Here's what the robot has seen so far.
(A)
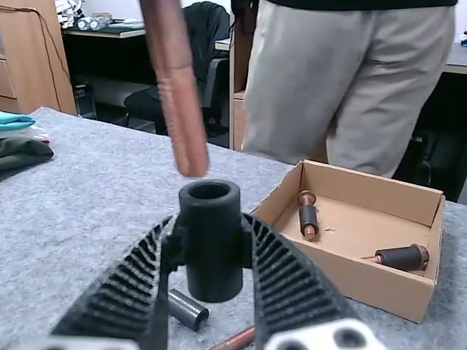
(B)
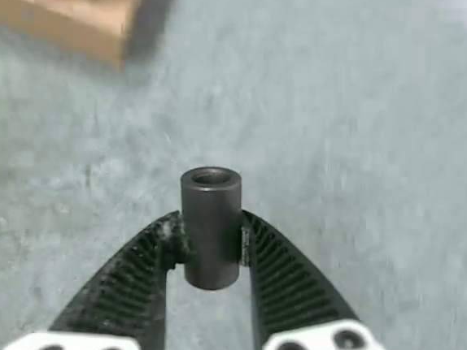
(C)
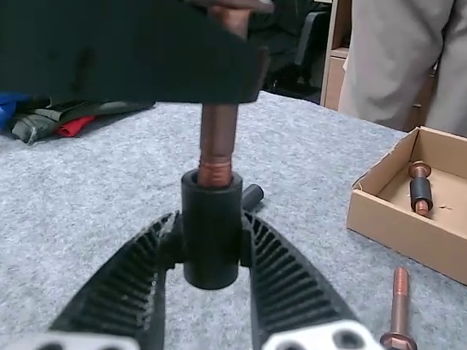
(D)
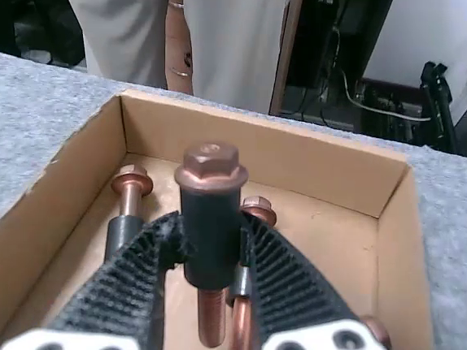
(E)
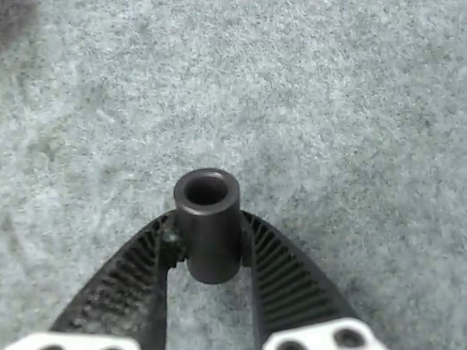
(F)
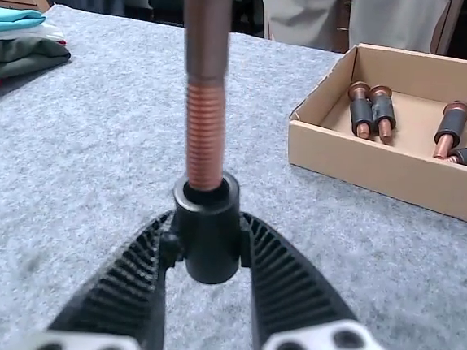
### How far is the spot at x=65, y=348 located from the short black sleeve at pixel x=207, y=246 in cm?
5.0cm.

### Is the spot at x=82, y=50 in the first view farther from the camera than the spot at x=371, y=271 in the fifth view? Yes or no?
Yes.

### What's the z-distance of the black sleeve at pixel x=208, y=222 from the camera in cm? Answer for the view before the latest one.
10.4cm.

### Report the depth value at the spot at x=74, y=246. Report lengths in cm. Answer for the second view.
22.3cm.

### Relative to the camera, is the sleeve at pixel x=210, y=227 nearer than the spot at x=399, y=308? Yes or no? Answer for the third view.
Yes.

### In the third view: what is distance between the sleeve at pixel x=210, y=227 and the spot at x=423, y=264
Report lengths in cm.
22.8cm.

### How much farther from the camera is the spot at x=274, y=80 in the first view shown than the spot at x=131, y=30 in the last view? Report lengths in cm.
10.9cm.

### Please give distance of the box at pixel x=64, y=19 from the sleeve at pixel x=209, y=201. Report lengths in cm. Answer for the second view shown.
18.5cm.

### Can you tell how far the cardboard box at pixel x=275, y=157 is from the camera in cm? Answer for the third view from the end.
18.9cm.

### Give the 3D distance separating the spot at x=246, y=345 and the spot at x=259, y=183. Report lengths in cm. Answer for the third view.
17.6cm.

